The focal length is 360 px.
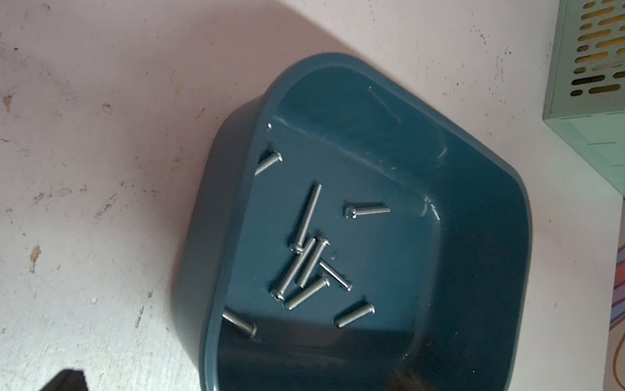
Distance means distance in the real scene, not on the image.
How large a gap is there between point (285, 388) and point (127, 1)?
209 millimetres

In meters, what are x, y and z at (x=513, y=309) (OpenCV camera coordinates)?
(0.134, 0.074, 0.293)

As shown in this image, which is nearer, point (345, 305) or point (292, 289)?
point (292, 289)

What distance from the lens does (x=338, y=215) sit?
0.845ft

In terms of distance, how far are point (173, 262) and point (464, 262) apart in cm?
23.3

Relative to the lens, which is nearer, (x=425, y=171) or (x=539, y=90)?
(x=425, y=171)

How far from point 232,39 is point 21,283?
6.13 inches

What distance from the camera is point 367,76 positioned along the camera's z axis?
0.174 meters

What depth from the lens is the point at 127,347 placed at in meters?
0.166

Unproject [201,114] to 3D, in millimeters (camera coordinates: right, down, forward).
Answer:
(-61, -41, 187)

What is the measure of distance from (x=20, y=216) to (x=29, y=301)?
0.114 feet

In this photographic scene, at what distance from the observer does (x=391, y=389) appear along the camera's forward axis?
0.102 metres

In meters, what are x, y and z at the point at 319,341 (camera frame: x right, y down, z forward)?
(0.002, 0.091, 0.251)

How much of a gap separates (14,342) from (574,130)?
0.558 metres

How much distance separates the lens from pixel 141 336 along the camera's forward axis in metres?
0.171

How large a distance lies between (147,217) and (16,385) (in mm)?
87

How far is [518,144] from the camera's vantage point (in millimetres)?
437

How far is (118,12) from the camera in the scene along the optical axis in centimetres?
15.5

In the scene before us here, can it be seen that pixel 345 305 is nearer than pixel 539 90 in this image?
Yes

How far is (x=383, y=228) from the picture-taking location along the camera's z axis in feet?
0.951

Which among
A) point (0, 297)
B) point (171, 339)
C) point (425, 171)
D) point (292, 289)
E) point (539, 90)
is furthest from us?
point (539, 90)

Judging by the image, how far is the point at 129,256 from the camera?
0.539ft

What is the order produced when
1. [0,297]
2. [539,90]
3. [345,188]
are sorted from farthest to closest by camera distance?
[539,90]
[345,188]
[0,297]
